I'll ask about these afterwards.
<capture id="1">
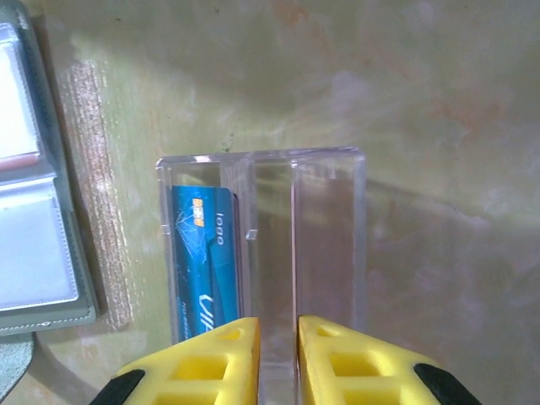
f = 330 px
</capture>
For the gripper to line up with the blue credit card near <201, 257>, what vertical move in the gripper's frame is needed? up 0.002m
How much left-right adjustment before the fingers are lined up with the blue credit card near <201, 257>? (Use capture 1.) left 0.028m
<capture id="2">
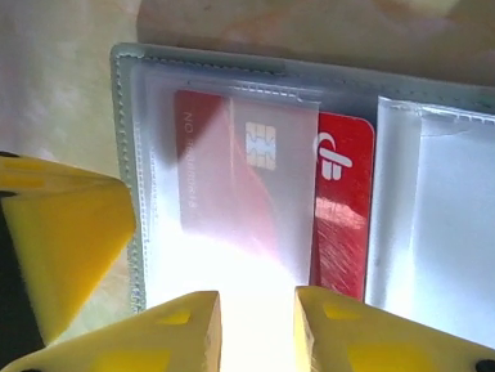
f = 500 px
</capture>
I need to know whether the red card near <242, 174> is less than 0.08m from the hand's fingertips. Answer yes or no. yes
